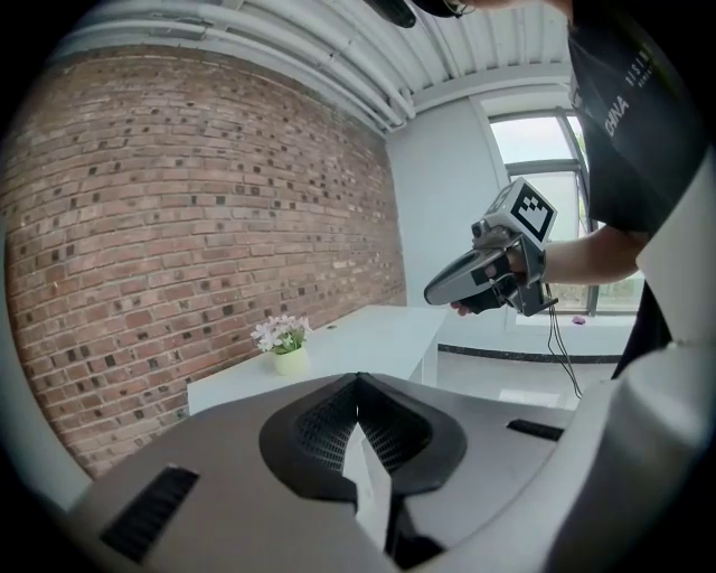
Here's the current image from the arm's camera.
Along the viewing direction, how far away is the spot at (364, 212) in centimetres?
133.4 centimeters

What is the direct line distance between the spot at (364, 212) and the spot at (373, 209) in centimetres?
14.7 centimeters

Estimate the camera's range to the spot at (310, 209). Give it in centimetres.
93.8 centimeters

Estimate the camera's range to the spot at (373, 209). Give it in centimetres.
143.1 centimeters

